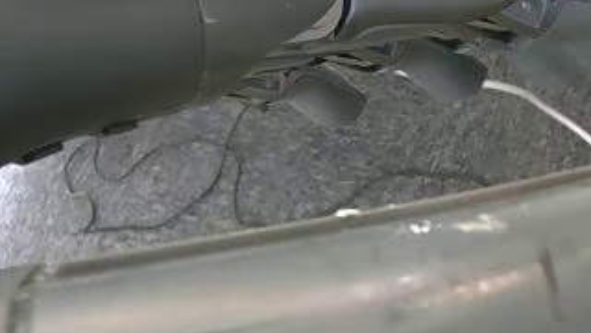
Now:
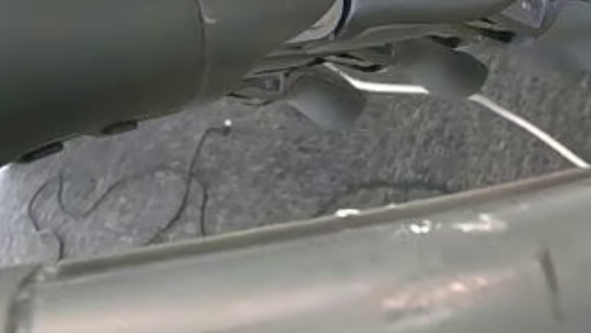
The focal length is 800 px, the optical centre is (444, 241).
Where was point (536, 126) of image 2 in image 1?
[579, 126]
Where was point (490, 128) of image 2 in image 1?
[532, 124]
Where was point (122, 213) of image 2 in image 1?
[157, 182]
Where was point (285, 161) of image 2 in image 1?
[322, 142]
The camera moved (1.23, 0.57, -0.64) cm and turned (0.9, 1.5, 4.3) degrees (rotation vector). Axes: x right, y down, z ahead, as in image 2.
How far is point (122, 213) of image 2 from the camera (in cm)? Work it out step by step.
Same point in image 1: (157, 182)
Lens distortion: small
Without the rotation = (157, 182) rotated by (-0.9, -1.5, -4.3) degrees = (130, 217)
Parallax in x = 130 − 122 = 8 px, too small to triangulate
Depth by eye ≈ 114.8 cm
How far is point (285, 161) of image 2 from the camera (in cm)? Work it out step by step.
Same point in image 1: (322, 142)
Lens distortion: small
Without the rotation = (322, 142) rotated by (-0.9, -1.5, -4.3) degrees = (294, 165)
Parallax in x = 294 − 285 = 9 px, too small to triangulate
Depth by eye ≈ 101.6 cm
